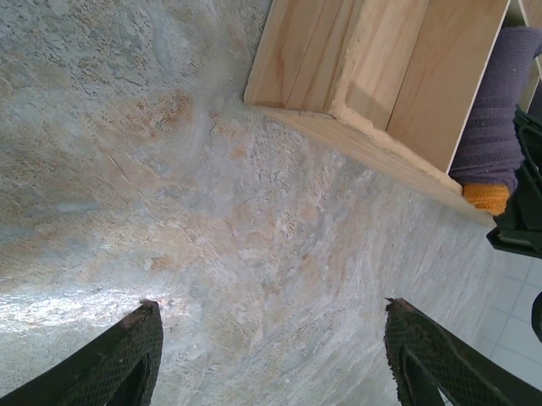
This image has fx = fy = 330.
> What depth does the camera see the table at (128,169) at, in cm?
The table at (128,169) sits about 12.0 cm away.
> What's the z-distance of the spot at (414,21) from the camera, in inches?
Roughly 7.9 in from the viewpoint.
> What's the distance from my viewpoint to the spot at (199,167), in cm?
Around 13.9 cm.
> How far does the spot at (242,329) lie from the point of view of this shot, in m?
About 0.183 m from the camera.
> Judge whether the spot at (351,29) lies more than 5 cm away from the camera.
yes
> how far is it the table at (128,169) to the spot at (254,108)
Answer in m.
My estimate is 0.058 m.
